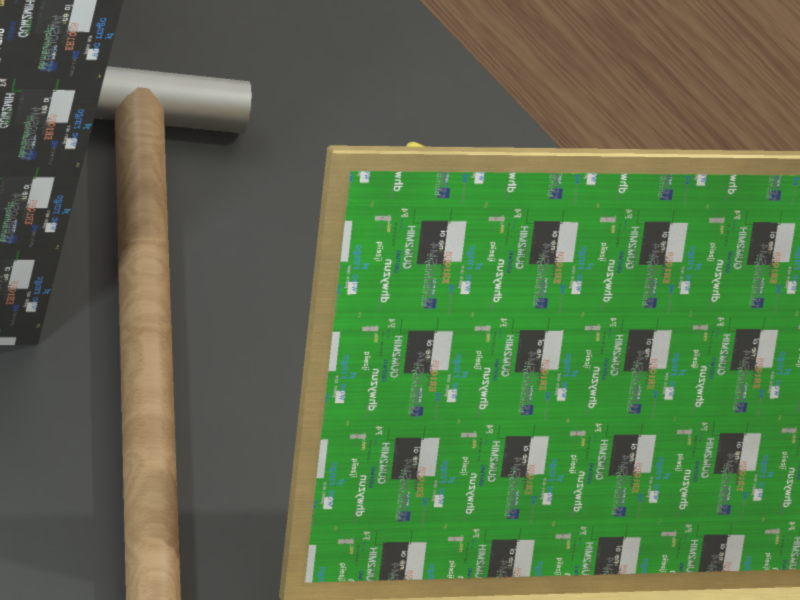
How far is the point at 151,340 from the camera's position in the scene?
1603 mm

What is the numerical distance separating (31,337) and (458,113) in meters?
0.287

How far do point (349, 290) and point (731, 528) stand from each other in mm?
233

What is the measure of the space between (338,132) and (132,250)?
160mm

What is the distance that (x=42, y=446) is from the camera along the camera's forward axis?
5.189ft

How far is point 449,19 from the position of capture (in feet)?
9.079

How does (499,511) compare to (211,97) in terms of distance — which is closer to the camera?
(499,511)

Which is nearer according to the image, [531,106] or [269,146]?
[269,146]

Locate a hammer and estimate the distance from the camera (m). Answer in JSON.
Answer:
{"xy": [149, 301], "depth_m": 1.617}

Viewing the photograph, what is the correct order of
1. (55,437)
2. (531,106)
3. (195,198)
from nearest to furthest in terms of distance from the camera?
(55,437), (195,198), (531,106)

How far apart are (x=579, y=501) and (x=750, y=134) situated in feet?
4.060

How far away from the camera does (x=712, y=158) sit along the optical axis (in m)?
1.517

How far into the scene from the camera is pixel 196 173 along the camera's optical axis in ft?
5.603

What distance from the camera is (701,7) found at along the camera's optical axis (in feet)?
9.334

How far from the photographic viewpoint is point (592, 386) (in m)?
1.545

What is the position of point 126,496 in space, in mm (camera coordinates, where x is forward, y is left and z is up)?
(1555, 125, -90)

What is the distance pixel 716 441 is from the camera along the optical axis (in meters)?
1.574

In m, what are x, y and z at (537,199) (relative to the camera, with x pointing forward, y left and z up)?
(1.501, -0.061, 0.044)
